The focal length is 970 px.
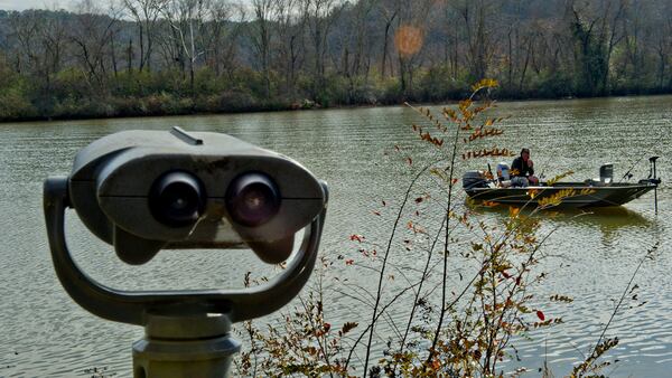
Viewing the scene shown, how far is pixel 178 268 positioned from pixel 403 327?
16.2 feet

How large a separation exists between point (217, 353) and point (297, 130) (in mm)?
47880

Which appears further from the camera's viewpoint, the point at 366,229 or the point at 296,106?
the point at 296,106

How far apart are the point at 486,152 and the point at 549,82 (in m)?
74.6

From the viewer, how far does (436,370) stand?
4.34 m

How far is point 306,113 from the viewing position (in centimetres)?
7056

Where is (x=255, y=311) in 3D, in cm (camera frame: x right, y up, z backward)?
(-17, -26, -208)

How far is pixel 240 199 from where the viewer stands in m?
1.83

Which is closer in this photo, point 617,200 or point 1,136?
point 617,200

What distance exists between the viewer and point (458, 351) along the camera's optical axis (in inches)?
184

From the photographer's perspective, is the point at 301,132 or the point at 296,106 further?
the point at 296,106

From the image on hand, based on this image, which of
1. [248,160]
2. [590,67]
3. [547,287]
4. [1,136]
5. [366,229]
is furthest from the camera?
[590,67]

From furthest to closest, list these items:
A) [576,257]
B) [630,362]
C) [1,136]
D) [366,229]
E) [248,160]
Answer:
1. [1,136]
2. [366,229]
3. [576,257]
4. [630,362]
5. [248,160]

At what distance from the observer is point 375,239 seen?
57.6 ft

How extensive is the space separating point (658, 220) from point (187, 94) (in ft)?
207

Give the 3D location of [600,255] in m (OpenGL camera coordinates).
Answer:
(4.22, -1.06, -15.53)

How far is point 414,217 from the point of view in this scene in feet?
63.1

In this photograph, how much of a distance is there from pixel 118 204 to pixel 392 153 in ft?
104

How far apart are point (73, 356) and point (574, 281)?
6.77 m

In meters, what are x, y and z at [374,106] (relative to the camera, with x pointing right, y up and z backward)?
(3.05, 6.51, -77.00)

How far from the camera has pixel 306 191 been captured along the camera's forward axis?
6.22 ft

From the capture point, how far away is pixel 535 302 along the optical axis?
39.5 feet

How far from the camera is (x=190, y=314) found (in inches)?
76.4
